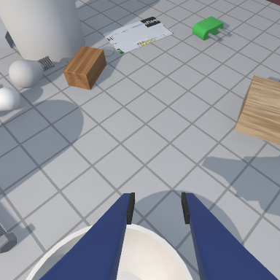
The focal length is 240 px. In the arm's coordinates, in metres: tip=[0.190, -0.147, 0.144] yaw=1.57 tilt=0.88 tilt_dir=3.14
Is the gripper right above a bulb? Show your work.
Bulb: pixel (2, 101)
Where the gripper would land if it went straight down: (157, 224)
Error right in the picture ≈ -0.154 m
Error up in the picture ≈ 0.113 m
Picture right, in the arm's axes = (cos(yaw), sin(yaw)) = (cos(1.57), sin(1.57)) = (0.001, 1.000)
Picture up, in the arm's axes = (-sin(yaw), cos(yaw)) = (-1.000, 0.001)
Move = error right · picture right + error up · picture up = -0.154 · (0.001, 1.000) + 0.113 · (-1.000, 0.001) = (-0.113, -0.154) m
New position = tip + move = (0.190, -0.147) + (-0.113, -0.154) = (0.077, -0.301) m
Distance to move = √((-0.113)² + (-0.154)²) = 0.191 m
Lined up (within 0.02 m)? 0.191 ≥ 0.02, so no
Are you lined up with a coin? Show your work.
Coin: pixel (108, 51)
Where the gripper would land if it went straight down: (157, 224)
Error right in the picture ≈ -0.065 m
Error up in the picture ≈ 0.218 m
Picture right, in the arm's axes = (cos(yaw), sin(yaw)) = (cos(1.57), sin(1.57)) = (0.001, 1.000)
Picture up, in the arm's axes = (-sin(yaw), cos(yaw)) = (-1.000, 0.001)
Move = error right · picture right + error up · picture up = -0.065 · (0.001, 1.000) + 0.218 · (-1.000, 0.001) = (-0.218, -0.065) m
New position = tip + move = (0.190, -0.147) + (-0.218, -0.065) = (-0.028, -0.212) m
Distance to move = √((-0.218)² + (-0.065)²) = 0.227 m
Lined up (within 0.02 m)? 0.227 ≥ 0.02, so no
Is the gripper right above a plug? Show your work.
Plug: pixel (208, 28)
Where the gripper would land if it went straight down: (157, 224)
Error right in the picture ≈ 0.067 m
Error up in the picture ≈ 0.251 m
Picture right, in the arm's axes = (cos(yaw), sin(yaw)) = (cos(1.57), sin(1.57)) = (0.001, 1.000)
Picture up, in the arm's axes = (-sin(yaw), cos(yaw)) = (-1.000, 0.001)
Move = error right · picture right + error up · picture up = 0.067 · (0.001, 1.000) + 0.251 · (-1.000, 0.001) = (-0.251, 0.067) m
New position = tip + move = (0.190, -0.147) + (-0.251, 0.067) = (-0.061, -0.080) m
Distance to move = √((-0.251)² + 0.067²) = 0.260 m
Lined up (within 0.02 m)? 0.260 ≥ 0.02, so no
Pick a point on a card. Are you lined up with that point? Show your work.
Card: pixel (137, 35)
Where the gripper would land if it went straight down: (157, 224)
Error right in the picture ≈ -0.029 m
Error up in the picture ≈ 0.257 m
Picture right, in the arm's axes = (cos(yaw), sin(yaw)) = (cos(1.57), sin(1.57)) = (0.001, 1.000)
Picture up, in the arm's axes = (-sin(yaw), cos(yaw)) = (-1.000, 0.001)
Move = error right · picture right + error up · picture up = -0.029 · (0.001, 1.000) + 0.257 · (-1.000, 0.001) = (-0.257, -0.029) m
New position = tip + move = (0.190, -0.147) + (-0.257, -0.029) = (-0.067, -0.176) m
Distance to move = √((-0.257)² + (-0.029)²) = 0.259 m
Lined up (within 0.02 m)? 0.259 ≥ 0.02, so no
